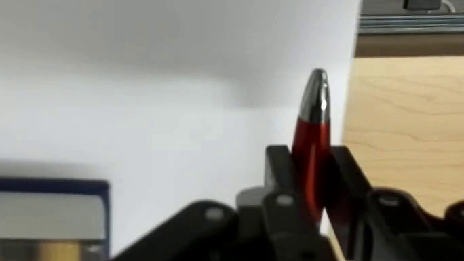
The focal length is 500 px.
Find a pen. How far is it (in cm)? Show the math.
Location: (313, 140)
Edges: (293, 141), (330, 146)
Span in the image = √((330 - 293)² + (146 - 141)²) = 37 px
Physical span ≈ 1.2 cm
Depth = focal length × physical span / span in the image = 500 × 1.2 / 37 = 16.2 cm
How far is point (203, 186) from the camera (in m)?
0.23
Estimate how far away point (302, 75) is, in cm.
20.5
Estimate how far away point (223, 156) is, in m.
0.22
